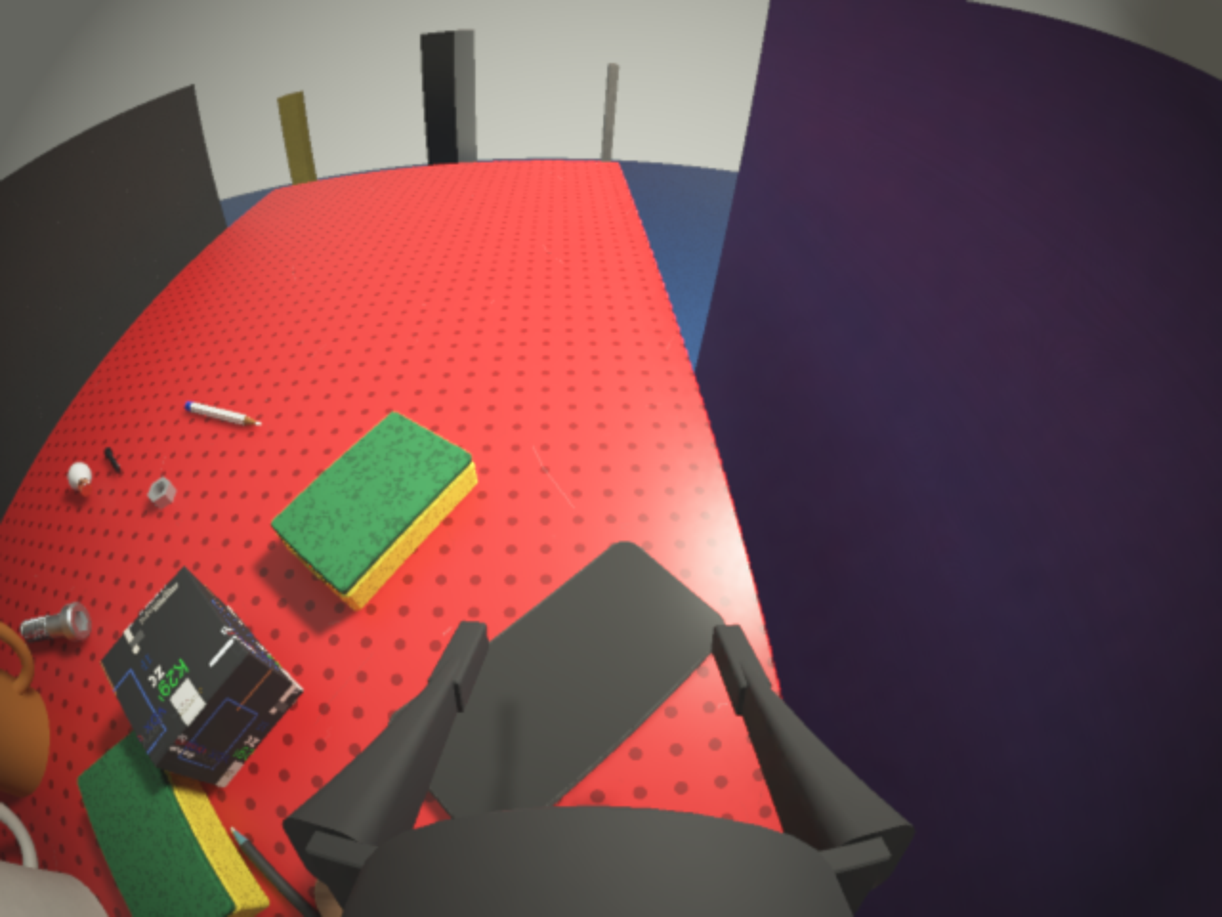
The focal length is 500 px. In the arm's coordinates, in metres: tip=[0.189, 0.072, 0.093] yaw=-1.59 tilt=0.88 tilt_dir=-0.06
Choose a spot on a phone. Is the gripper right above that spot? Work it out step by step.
Phone: pixel (571, 682)
Spot straight below the gripper: (593, 683)
Error right in the picture ≈ -0.010 m
Error up in the picture ≈ 0.000 m
Picture right, in the arm's axes = (cos(yaw), sin(yaw)) = (cos(-1.59), sin(-1.59)) = (-0.019, -1.000)
Picture up, in the arm's axes = (-sin(yaw), cos(yaw)) = (1.000, -0.019)
Move = error right × picture right + error up × picture up = -0.010 × (-0.019, -1.000) + 0.000 × (1.000, -0.019) = (0.000, 0.010) m
Goal = tip + move = (0.189, 0.072) + (0.000, 0.010) = (0.189, 0.082) m
Length of the move = √(0.000² + 0.010²) = 0.010 m
Lined up (within 0.02 m)? 0.010 < 0.02, so yes
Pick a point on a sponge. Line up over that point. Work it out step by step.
Sponge: pixel (375, 507)
Spot straight below the gripper: (593, 683)
Error right in the picture ≈ -0.119 m
Error up in the picture ≈ 0.079 m
Picture right, in the arm's axes = (cos(yaw), sin(yaw)) = (cos(-1.59), sin(-1.59)) = (-0.019, -1.000)
Picture up, in the arm's axes = (-sin(yaw), cos(yaw)) = (1.000, -0.019)
Move = error right × picture right + error up × picture up = -0.119 × (-0.019, -1.000) + 0.079 × (1.000, -0.019) = (0.081, 0.117) m
Goal = tip + move = (0.189, 0.072) + (0.081, 0.117) = (0.270, 0.189) m
Length of the move = √(0.081² + 0.117²) = 0.142 m
Lined up before moving (within 0.02 m)? 0.142 ≥ 0.02, so no
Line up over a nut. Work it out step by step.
Nut: pixel (161, 493)
Spot straight below the gripper: (593, 683)
Error right in the picture ≈ -0.306 m
Error up in the picture ≈ 0.081 m
Picture right, in the arm's axes = (cos(yaw), sin(yaw)) = (cos(-1.59), sin(-1.59)) = (-0.019, -1.000)
Picture up, in the arm's axes = (-sin(yaw), cos(yaw)) = (1.000, -0.019)
Move = error right × picture right + error up × picture up = -0.306 × (-0.019, -1.000) + 0.081 × (1.000, -0.019) = (0.087, 0.304) m
Goal = tip + move = (0.189, 0.072) + (0.087, 0.304) = (0.276, 0.376) m
Length of the move = √(0.087² + 0.304²) = 0.316 m
Lined up before moving (within 0.02 m)? 0.316 ≥ 0.02, so no
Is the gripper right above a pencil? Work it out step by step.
Pencil: pixel (220, 413)
Spot straight below the gripper: (593, 683)
Error right in the picture ≈ -0.295 m
Error up in the picture ≈ 0.162 m
Picture right, in the arm's axes = (cos(yaw), sin(yaw)) = (cos(-1.59), sin(-1.59)) = (-0.019, -1.000)
Picture up, in the arm's axes = (-sin(yaw), cos(yaw)) = (1.000, -0.019)
Move = error right × picture right + error up × picture up = -0.295 × (-0.019, -1.000) + 0.162 × (1.000, -0.019) = (0.168, 0.292) m
Goal = tip + move = (0.189, 0.072) + (0.168, 0.292) = (0.357, 0.364) m
Length of the move = √(0.168² + 0.292²) = 0.337 m
Lined up (within 0.02 m)? 0.337 ≥ 0.02, so no
